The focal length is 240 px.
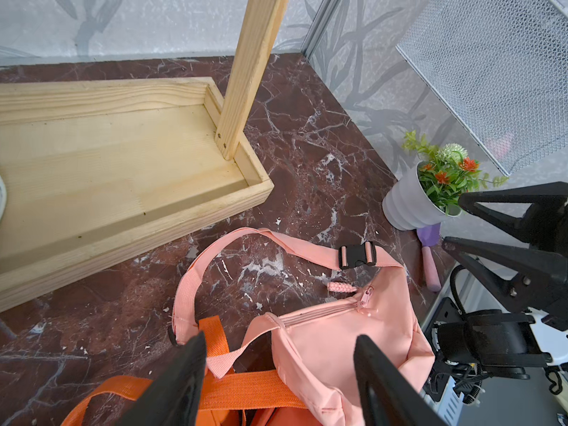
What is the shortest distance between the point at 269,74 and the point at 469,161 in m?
0.485

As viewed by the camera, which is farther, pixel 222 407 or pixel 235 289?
pixel 235 289

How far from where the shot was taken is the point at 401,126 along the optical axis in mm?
688

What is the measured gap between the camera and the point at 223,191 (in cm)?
41.0

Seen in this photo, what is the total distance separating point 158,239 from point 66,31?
381 millimetres

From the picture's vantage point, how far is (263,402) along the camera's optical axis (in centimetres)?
24.7

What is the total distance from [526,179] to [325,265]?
50.9 cm

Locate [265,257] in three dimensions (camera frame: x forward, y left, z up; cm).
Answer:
(39.8, 3.2, -6.9)

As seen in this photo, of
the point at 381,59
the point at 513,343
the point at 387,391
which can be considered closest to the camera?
the point at 387,391

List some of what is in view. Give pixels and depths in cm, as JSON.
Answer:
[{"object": "straps", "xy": [260, 326], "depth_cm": 25.3}]

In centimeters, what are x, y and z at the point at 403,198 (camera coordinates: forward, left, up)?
(51.8, -25.6, 2.8)

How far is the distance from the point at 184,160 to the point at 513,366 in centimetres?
58.1

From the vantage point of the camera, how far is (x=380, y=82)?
2.246 ft

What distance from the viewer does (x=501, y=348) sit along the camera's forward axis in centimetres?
36.1

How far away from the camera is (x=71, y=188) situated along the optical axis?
1.021ft

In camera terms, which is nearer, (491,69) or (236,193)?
(236,193)

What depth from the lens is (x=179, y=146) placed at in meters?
0.409

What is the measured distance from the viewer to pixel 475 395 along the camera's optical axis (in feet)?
1.503
